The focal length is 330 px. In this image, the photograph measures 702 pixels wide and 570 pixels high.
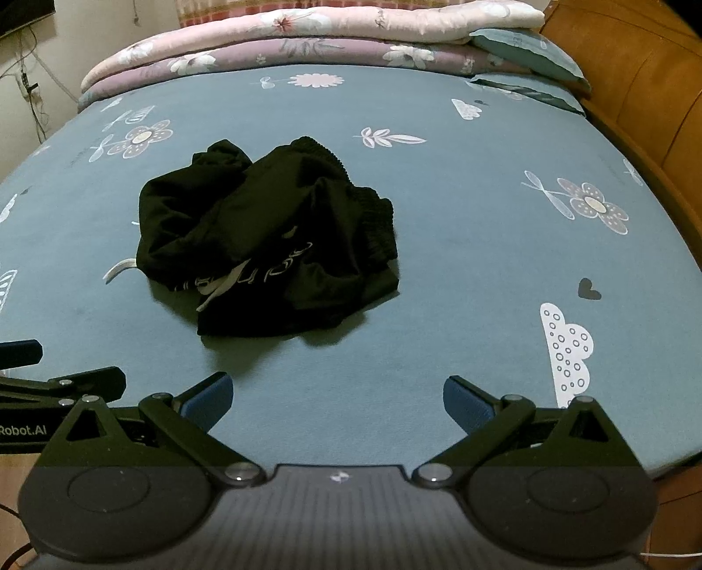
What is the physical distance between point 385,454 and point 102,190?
0.635m

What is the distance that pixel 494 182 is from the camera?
45.7 centimetres

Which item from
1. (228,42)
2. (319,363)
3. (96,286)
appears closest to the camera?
(319,363)

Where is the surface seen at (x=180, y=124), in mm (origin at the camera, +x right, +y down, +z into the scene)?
(-376, -410, 605)

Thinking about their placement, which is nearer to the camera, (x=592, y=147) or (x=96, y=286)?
(x=96, y=286)

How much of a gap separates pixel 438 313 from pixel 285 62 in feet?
3.353

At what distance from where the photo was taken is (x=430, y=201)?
42.0 cm

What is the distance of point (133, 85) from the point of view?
0.915 m

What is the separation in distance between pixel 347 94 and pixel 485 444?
0.788m

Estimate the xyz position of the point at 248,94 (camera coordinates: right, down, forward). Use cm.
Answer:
(-24.3, -53.3, 68.9)

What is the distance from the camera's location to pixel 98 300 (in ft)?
1.072

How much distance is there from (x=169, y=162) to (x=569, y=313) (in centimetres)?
67.0

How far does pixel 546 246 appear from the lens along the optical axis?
37.8 cm

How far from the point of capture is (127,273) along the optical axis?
0.349m

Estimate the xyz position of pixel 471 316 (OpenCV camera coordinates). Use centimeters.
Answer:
(13.1, 1.5, 31.5)

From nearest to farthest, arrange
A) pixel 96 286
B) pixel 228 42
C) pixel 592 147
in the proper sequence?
pixel 96 286 < pixel 592 147 < pixel 228 42

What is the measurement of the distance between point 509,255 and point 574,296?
0.102m

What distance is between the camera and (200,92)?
738 millimetres

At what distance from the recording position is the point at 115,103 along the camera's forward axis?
0.842 meters

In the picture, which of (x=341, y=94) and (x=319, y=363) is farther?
(x=341, y=94)

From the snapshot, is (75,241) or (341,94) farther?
(341,94)

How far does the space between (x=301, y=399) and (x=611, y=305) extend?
15.84 inches

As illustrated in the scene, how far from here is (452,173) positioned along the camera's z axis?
46.3 centimetres
